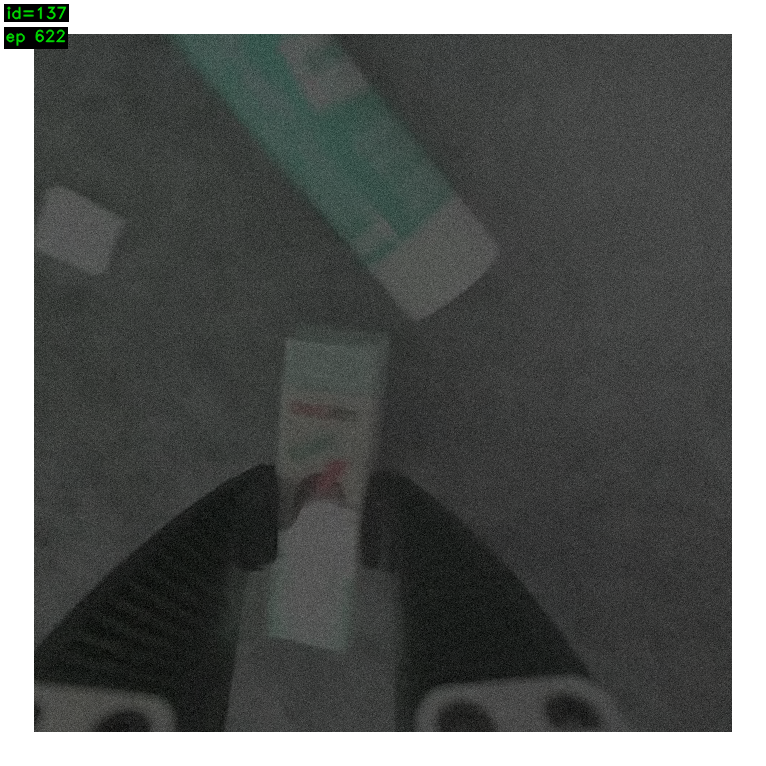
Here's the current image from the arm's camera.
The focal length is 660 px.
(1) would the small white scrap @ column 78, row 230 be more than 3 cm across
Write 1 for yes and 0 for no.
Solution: 0
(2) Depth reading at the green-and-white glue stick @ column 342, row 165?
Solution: 11.3 cm
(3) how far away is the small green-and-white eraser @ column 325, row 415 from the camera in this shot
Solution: 12.1 cm
